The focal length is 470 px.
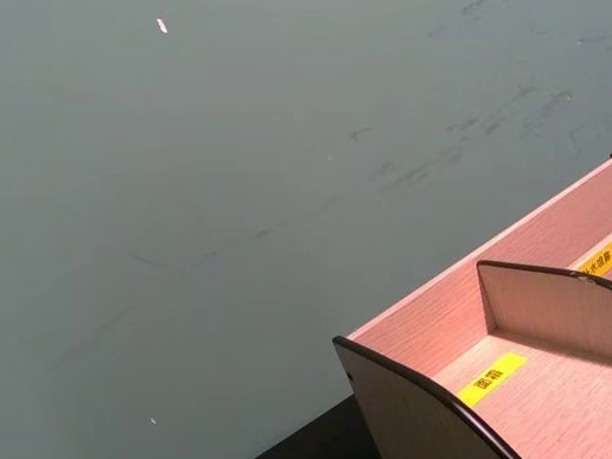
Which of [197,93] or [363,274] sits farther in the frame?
[363,274]

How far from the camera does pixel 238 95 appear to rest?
14.44 inches

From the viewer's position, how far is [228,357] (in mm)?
402

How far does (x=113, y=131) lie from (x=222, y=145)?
0.270 feet

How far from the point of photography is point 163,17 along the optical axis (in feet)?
1.10

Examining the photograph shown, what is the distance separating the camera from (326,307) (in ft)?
1.40

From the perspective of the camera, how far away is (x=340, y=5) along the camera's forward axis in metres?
0.38

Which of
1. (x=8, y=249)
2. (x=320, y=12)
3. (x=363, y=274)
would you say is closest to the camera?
(x=8, y=249)

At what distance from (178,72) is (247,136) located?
7.1cm

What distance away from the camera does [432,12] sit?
1.363 feet

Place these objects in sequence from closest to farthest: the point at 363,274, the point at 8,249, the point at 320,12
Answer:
the point at 8,249
the point at 320,12
the point at 363,274

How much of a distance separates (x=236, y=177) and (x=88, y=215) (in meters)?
0.12

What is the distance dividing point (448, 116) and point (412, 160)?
0.06m

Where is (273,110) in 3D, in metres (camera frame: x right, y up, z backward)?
(-0.027, 0.096, -0.379)

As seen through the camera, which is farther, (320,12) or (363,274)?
(363,274)

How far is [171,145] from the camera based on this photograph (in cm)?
35.5

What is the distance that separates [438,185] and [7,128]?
0.36m

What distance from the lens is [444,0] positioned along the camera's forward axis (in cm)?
41.8

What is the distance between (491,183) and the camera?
47.1 cm

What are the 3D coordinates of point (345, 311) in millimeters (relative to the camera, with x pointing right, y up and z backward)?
(36, -76, -435)

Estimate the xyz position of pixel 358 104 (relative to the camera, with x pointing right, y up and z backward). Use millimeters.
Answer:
(45, 107, -405)

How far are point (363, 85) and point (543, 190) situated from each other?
0.765 feet

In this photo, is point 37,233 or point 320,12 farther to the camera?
point 320,12
